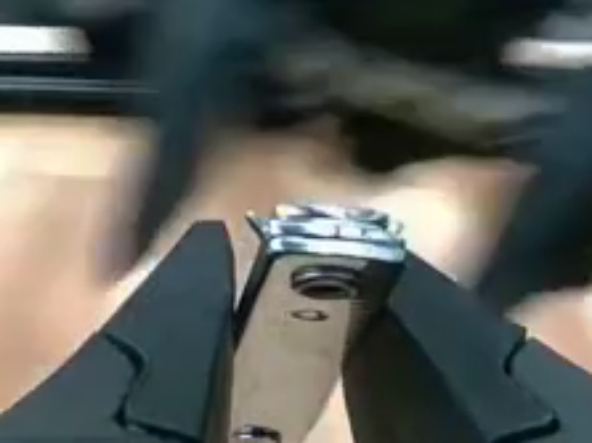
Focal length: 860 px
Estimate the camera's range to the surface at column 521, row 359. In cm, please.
~7.4 cm

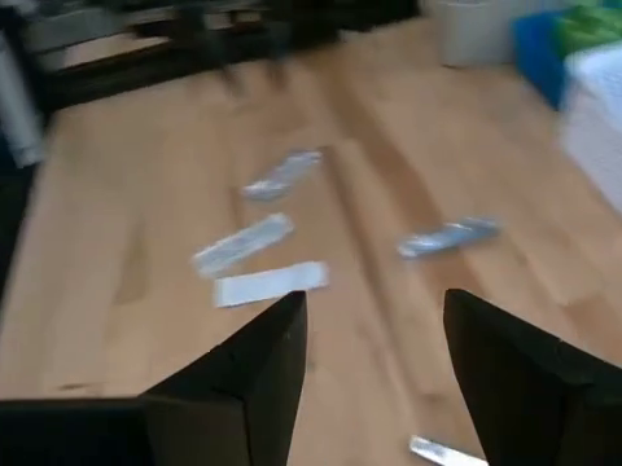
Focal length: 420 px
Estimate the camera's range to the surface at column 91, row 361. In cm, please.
~34.2 cm

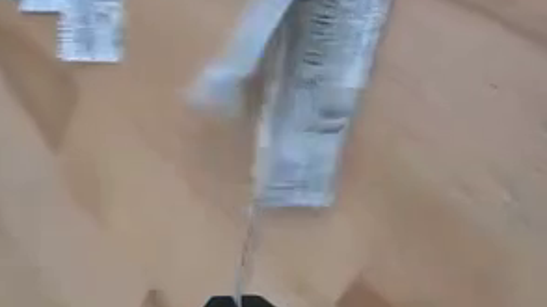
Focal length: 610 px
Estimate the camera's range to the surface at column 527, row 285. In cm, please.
~14.3 cm

